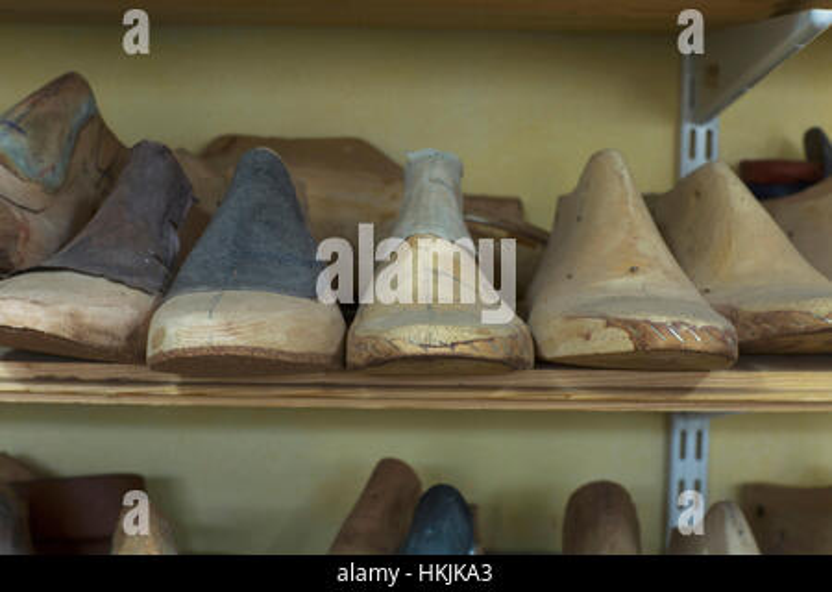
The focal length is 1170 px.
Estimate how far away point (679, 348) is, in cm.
50.3
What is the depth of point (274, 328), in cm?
50.9
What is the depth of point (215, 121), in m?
0.74
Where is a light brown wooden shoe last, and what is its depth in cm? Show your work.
Position in the image: (620, 285)
Opposite edges: (562, 198), (673, 369)
Size in the image = sqrt((673 - 562)^2 + (369 - 198)^2) = 204 px
True size ≈ 9.5 cm
Depth = focal length * true size / size in the image = 1170 * 9.5 / 204 = 54.5 cm
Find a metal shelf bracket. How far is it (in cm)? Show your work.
Position in the image: (686, 463)
Opposite edges: (668, 539), (694, 413)
Size in the image = sqrt((694 - 668)^2 + (539 - 413)^2) = 129 px
True size ≈ 8.3 cm
Depth = focal length * true size / size in the image = 1170 * 8.3 / 129 = 75.3 cm
